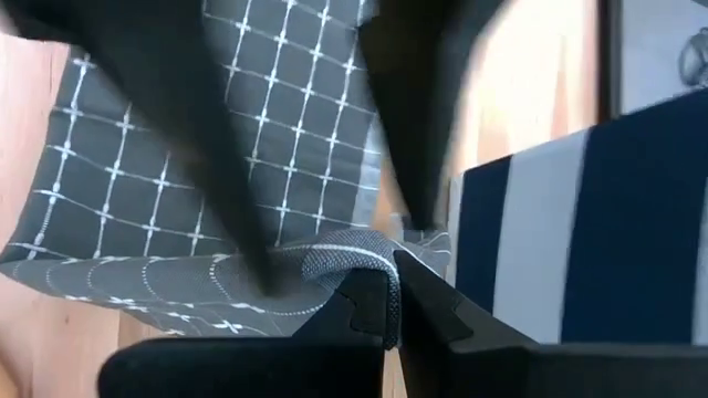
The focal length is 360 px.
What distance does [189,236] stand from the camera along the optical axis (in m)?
0.258

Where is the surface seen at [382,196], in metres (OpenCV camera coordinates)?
(0.023, -0.004, 0.314)

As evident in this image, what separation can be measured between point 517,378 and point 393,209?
279 millimetres

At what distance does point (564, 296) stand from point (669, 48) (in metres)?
0.489

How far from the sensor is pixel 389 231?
316 mm

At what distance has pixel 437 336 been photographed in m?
0.063

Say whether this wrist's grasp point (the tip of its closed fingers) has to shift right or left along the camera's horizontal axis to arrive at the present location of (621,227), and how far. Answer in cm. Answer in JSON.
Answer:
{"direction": "right", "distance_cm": 11.7}

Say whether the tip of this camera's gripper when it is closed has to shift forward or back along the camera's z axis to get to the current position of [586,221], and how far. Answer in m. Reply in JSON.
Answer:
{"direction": "forward", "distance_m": 0.080}

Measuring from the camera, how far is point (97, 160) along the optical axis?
237mm

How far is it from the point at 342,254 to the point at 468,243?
228 mm

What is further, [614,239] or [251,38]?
[251,38]

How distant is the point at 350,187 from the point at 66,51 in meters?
0.217

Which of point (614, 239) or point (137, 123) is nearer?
point (614, 239)

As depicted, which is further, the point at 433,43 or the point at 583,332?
the point at 583,332

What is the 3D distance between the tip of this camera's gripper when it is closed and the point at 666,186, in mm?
135

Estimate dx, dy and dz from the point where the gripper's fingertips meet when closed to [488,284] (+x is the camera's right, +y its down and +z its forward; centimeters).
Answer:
(8.8, 4.4, 15.5)

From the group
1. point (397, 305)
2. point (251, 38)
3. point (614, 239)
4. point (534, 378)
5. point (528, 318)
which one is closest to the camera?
point (534, 378)

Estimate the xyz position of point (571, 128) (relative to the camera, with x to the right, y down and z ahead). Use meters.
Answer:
(0.249, -0.084, 0.409)

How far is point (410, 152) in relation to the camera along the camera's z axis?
93mm

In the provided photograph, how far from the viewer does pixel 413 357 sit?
7.8 centimetres

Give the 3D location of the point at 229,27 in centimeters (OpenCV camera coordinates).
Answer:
(-9.7, -13.3, 27.0)

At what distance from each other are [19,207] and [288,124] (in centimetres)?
18.2

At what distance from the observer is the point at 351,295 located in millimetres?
72

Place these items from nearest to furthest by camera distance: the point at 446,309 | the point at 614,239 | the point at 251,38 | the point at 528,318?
the point at 446,309 < the point at 614,239 < the point at 528,318 < the point at 251,38

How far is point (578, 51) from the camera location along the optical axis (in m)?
0.415

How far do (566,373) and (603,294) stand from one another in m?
0.174

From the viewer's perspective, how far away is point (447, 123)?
3.36 inches
